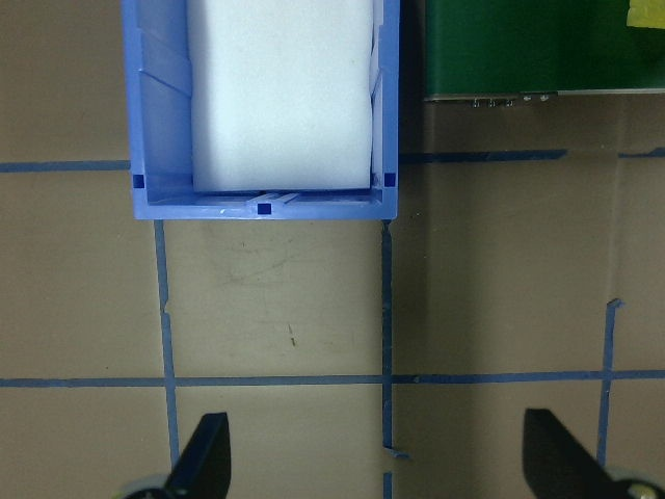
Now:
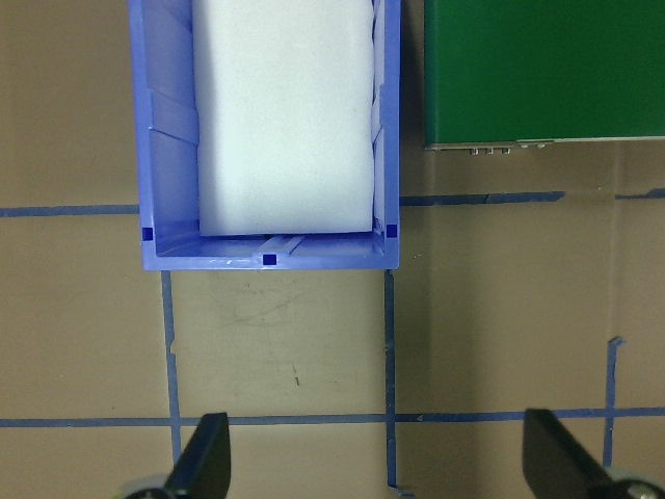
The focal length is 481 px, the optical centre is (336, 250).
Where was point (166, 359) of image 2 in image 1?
[161, 319]
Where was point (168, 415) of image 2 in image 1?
[163, 375]
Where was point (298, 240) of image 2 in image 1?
[294, 195]
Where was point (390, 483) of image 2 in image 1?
[386, 445]
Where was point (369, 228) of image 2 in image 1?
[367, 185]
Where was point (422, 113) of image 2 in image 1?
[422, 67]
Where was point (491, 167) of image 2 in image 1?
[493, 124]
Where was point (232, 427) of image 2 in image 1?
[227, 389]
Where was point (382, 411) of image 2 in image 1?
[379, 372]
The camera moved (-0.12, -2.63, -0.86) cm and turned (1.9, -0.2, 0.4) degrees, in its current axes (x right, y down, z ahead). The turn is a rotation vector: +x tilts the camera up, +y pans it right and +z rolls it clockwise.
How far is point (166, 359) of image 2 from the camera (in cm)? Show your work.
Match in image 1: (161, 319)
Lens distortion: small
Corrected for the turn = (161, 319) rotated by (-1.9, 0.2, -0.4) degrees = (163, 336)
Shift in y = 336 − 359 = -23 px
Pixels from centre = 336 − 250 = 86 px
Depth = (focal length × move down − pixels from centre × move ahead) ÷ shift = (481 × (-2.63) − 86 × (-0.86)) ÷ (-23) = (-1265.03 − (-73.96)) ÷ (-23) = -1191.07 ÷ (-23) = 51.8 cm
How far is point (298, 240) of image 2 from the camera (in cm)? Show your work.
Match in image 1: (294, 195)
Lens distortion: small
Corrected for the turn = (294, 195) rotated by (-1.9, 0.2, -0.4) degrees = (295, 211)
Shift in y = 211 − 240 = -29 px
Pixels from centre = 211 − 250 = -39 px
Depth = (focal length × move down − pixels from centre × move ahead) ÷ shift = (481 × (-2.63) − (-39) × (-0.86)) ÷ (-29) = (-1265.03 − 33.54) ÷ (-29) = -1298.57 ÷ (-29) = 44.8 cm
